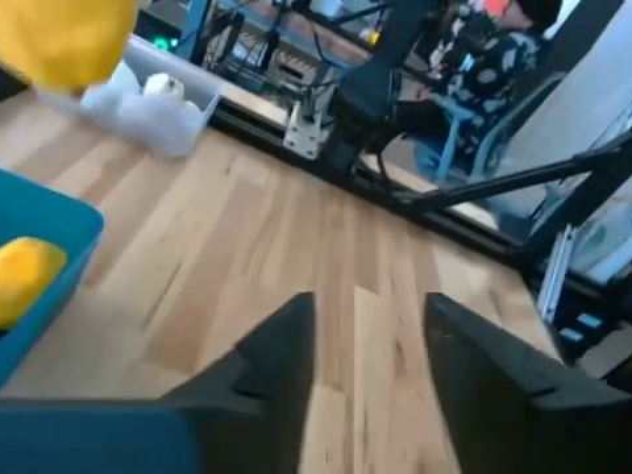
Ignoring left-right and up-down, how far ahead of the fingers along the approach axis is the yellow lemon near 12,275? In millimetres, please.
130 mm.

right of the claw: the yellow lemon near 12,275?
No.

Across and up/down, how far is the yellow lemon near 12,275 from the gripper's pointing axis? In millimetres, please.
Left by 202 mm / down by 50 mm.

